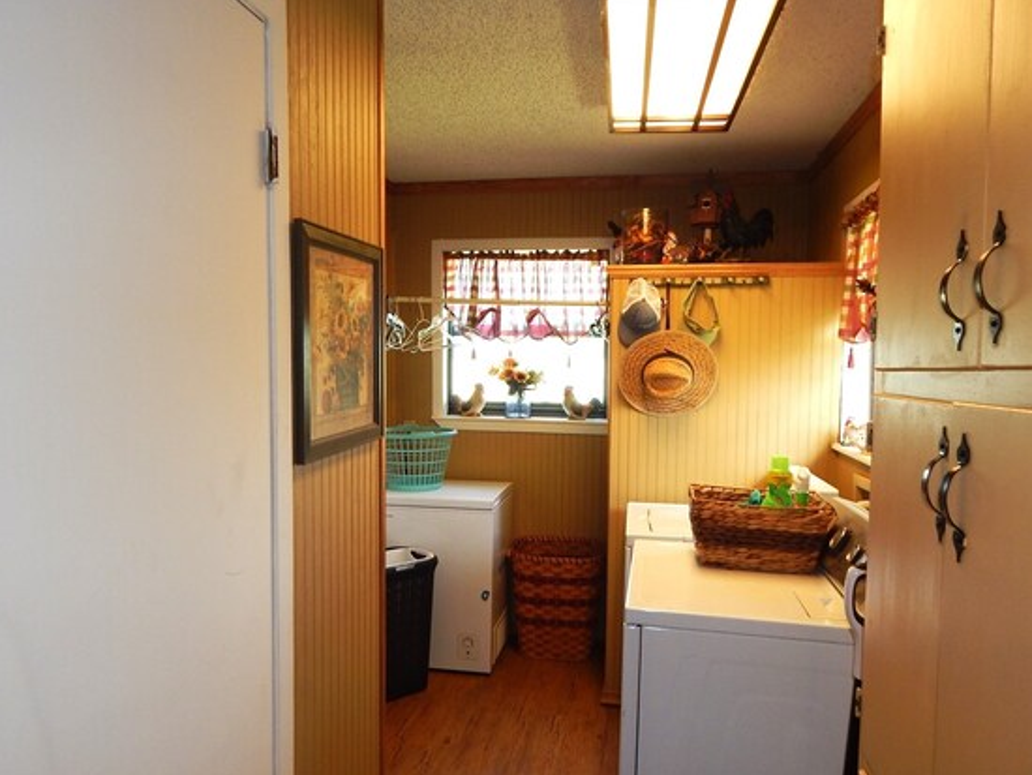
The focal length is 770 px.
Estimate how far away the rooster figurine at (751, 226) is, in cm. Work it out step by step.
Opposite edges: (731, 194), (731, 256)
Physical size ~ 26.9 cm
Size in the image = 256 - 194 = 62 px
Distance from the camera = focal length * physical size / size in the image = 770 * 26.9 / 62 = 334.1 cm
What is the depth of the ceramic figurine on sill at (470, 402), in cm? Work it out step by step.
Opposite edges: (448, 402), (485, 402)
Physical size ~ 19.7 cm
Size in the image = 485 - 448 = 37 px
Distance from the camera = focal length * physical size / size in the image = 770 * 19.7 / 37 = 410.0 cm
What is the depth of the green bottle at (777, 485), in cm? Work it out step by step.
Opposite edges: (780, 455), (777, 508)
Physical size ~ 17.3 cm
Size in the image = sqrt((780 - 777)**2 + (508 - 455)**2) = 53 px
Distance from the camera = focal length * physical size / size in the image = 770 * 17.3 / 53 = 251.3 cm
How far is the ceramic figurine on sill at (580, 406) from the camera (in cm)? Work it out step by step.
Opposite edges: (562, 403), (602, 403)
Physical size ~ 20.7 cm
Size in the image = 602 - 562 = 40 px
Distance from the camera = focal length * physical size / size in the image = 770 * 20.7 / 40 = 398.5 cm
